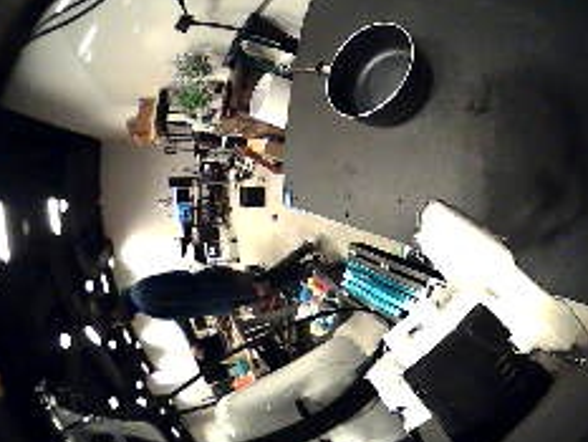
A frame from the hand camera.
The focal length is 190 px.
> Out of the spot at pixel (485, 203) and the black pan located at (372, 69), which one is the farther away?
The black pan located at (372, 69), by depth.
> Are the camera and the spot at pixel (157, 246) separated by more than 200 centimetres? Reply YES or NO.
YES
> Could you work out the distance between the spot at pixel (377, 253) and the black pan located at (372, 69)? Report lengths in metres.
About 0.451 metres apart.
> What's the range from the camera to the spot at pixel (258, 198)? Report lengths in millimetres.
I'd say 3001 millimetres.
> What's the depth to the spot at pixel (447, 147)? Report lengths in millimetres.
Approximately 231 millimetres.
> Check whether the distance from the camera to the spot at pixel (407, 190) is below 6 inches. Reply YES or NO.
NO
